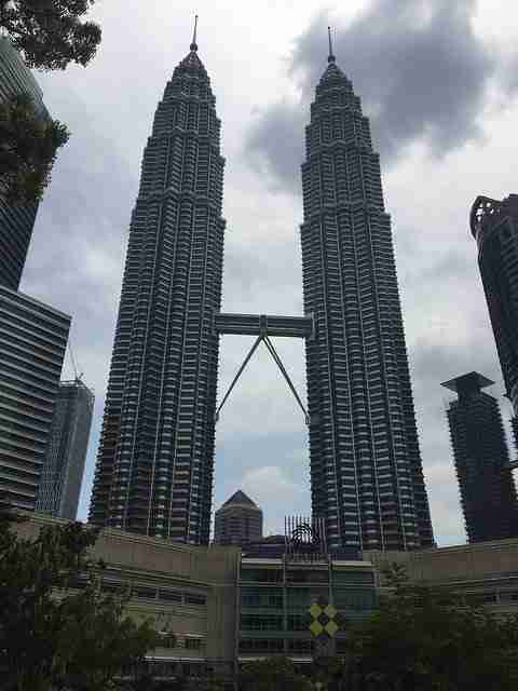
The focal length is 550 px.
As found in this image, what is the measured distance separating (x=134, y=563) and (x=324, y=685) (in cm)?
5648

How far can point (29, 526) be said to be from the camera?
214 feet

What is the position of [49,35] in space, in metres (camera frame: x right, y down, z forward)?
(-8.13, -12.02, 21.28)

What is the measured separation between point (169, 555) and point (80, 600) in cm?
6030

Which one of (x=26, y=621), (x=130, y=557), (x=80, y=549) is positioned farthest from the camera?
(x=130, y=557)

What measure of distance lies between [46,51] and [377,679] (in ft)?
88.5

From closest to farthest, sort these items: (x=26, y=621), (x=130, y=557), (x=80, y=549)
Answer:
(x=26, y=621) < (x=80, y=549) < (x=130, y=557)

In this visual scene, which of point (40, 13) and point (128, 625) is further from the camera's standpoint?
point (128, 625)

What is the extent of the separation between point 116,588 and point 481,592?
49.0 meters

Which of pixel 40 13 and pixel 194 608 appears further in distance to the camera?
pixel 194 608

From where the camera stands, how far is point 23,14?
20.6 meters

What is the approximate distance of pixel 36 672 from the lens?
18.2m

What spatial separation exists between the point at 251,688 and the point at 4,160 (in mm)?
50966

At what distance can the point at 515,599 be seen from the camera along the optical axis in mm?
72750

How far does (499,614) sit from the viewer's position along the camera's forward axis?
7269cm

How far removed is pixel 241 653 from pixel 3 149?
78.8 metres

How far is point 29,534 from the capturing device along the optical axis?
6481 cm

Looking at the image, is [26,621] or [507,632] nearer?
[26,621]

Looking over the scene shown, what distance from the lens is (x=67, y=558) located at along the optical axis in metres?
22.1

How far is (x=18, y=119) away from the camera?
19.5 m

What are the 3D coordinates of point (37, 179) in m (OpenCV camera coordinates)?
(-8.34, -6.23, 20.66)

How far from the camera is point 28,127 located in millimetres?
19781

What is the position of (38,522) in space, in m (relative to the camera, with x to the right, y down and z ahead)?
(-26.56, 21.23, 66.12)
